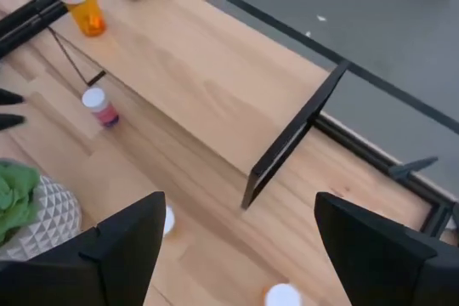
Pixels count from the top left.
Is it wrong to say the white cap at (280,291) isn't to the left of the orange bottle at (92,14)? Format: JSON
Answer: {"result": "no"}
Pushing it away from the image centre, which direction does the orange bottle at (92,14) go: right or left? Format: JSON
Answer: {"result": "left"}
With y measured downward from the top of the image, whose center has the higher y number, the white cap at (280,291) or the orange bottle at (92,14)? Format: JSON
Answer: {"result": "the white cap"}
